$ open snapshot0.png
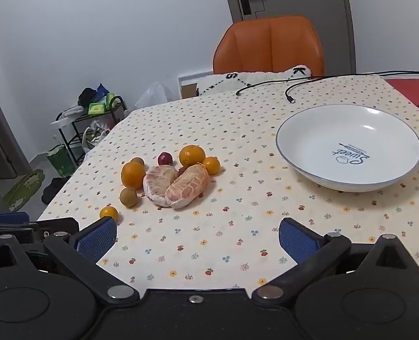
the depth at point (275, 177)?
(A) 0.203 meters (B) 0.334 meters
(B)
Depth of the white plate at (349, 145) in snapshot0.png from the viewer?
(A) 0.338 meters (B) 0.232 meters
(A)
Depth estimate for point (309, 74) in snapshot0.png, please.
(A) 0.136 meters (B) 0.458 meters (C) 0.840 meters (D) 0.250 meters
(C)
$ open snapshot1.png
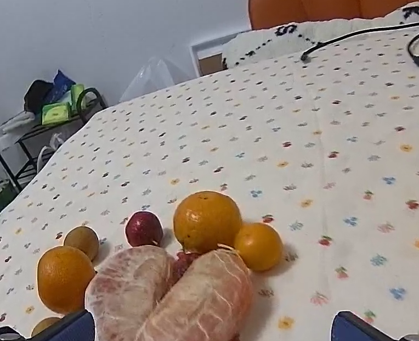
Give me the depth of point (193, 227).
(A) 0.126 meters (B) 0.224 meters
(B)
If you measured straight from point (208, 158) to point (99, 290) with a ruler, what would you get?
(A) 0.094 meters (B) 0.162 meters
(B)
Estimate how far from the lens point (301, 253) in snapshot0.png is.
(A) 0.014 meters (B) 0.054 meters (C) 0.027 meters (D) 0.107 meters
(D)
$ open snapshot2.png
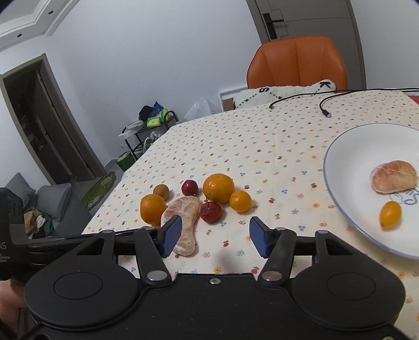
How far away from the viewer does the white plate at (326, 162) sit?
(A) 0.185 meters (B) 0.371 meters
(A)
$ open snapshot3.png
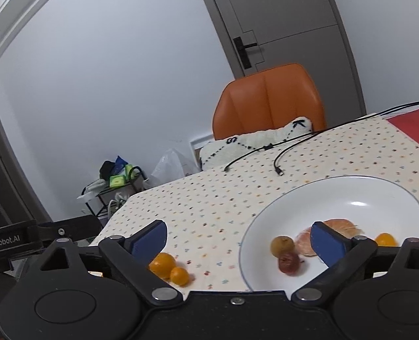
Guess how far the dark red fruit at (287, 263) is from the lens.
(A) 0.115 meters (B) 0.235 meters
(B)
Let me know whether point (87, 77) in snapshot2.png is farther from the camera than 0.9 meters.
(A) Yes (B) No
(A)
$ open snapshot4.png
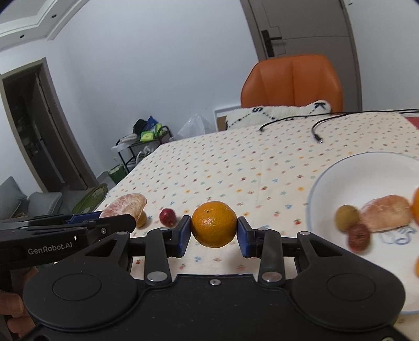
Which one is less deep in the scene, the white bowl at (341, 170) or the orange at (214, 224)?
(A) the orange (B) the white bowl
(A)
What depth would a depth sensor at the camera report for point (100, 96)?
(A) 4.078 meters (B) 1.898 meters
(B)
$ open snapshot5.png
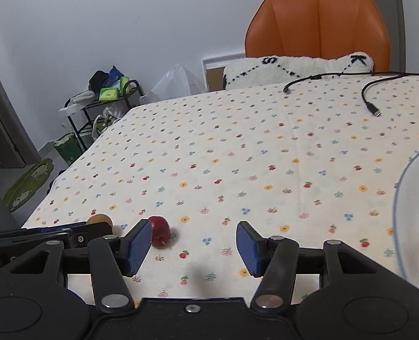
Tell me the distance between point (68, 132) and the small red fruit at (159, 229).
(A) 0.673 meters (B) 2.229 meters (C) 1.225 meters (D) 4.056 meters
(B)
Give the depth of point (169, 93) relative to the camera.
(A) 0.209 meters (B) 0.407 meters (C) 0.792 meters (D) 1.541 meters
(D)
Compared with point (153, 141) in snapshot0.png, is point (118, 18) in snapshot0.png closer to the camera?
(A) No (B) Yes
(A)
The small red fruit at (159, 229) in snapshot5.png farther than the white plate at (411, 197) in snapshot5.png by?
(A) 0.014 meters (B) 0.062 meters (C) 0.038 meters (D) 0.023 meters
(B)
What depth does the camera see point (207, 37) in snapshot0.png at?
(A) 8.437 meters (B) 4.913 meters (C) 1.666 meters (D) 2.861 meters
(C)
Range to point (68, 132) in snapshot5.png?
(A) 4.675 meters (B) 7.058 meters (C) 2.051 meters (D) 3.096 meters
(C)
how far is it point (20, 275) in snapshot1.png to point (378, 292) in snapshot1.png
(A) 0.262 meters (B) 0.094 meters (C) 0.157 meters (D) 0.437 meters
(A)
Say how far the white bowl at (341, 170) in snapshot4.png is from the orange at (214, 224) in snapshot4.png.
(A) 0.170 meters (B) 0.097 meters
(A)
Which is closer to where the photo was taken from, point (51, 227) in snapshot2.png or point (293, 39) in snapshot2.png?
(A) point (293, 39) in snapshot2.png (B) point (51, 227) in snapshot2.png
(A)
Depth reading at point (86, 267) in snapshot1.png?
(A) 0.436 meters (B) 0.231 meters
(B)
